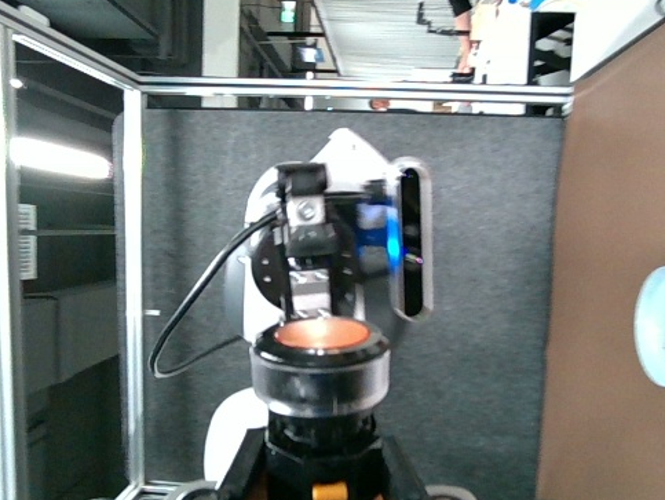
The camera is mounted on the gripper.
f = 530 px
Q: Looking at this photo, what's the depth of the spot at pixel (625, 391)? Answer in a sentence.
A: The distance from the camera to the spot at pixel (625, 391) is 3.1 ft.
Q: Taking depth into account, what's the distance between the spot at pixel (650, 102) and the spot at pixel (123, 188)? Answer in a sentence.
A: A string stretched from the spot at pixel (650, 102) to the spot at pixel (123, 188) would measure 4.4 ft.
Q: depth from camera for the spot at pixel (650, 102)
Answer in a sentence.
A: In this image, the depth of the spot at pixel (650, 102) is roughly 3.0 ft.
